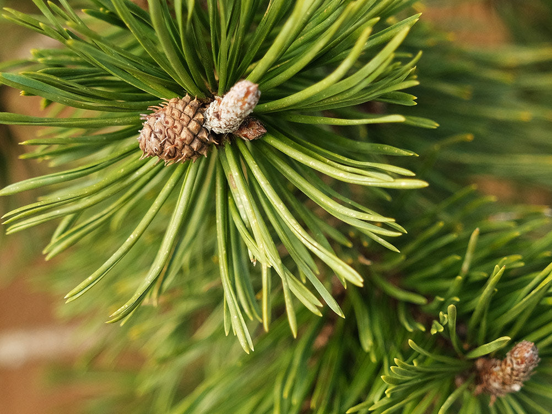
What's the z-distance of the small pine cone seen at column 175, row 131 from the camera? Reply in plain English.
Roughly 5.5 inches from the viewpoint.

Give your best guess for how wide the small pine cone seen at column 175, row 131 is. Reply in plain English.
Probably around 0.4 inches.

